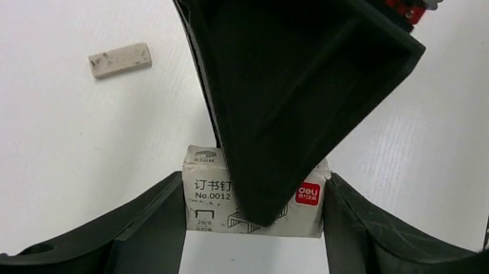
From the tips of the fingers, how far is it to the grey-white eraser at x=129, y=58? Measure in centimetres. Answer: About 24.9 centimetres
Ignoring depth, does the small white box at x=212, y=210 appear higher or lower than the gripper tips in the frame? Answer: Lower
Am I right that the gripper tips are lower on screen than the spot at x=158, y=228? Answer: No
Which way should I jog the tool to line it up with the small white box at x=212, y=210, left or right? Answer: Left
